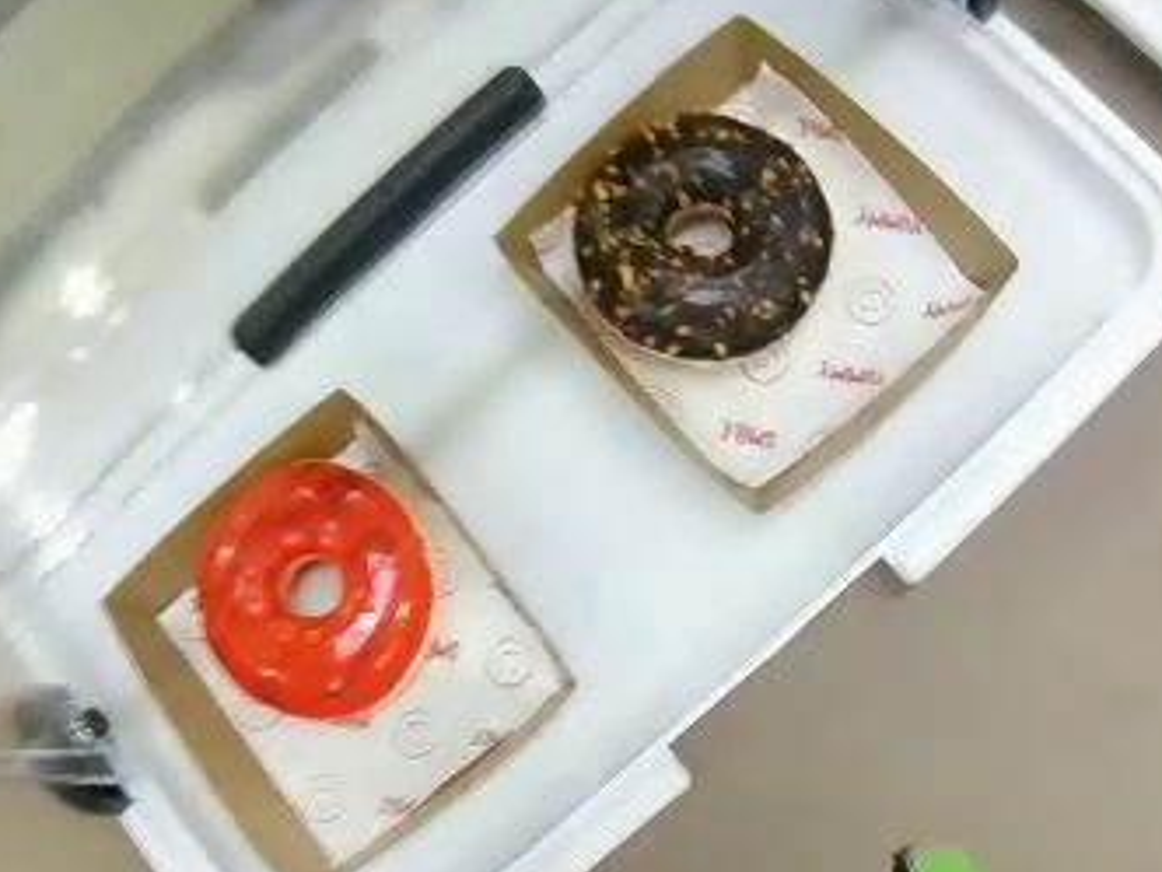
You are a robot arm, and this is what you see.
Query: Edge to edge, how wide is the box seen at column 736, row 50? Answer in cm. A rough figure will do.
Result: ~15 centimetres
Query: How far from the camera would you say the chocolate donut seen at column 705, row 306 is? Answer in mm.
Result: ~427 millimetres
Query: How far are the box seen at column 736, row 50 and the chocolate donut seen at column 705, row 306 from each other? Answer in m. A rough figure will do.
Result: ~0.10 metres
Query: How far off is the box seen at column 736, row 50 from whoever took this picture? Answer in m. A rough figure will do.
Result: ~0.44 metres
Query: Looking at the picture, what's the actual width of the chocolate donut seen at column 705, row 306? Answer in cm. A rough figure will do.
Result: ~9 centimetres
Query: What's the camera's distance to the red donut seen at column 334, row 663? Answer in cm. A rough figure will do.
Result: ~45 centimetres
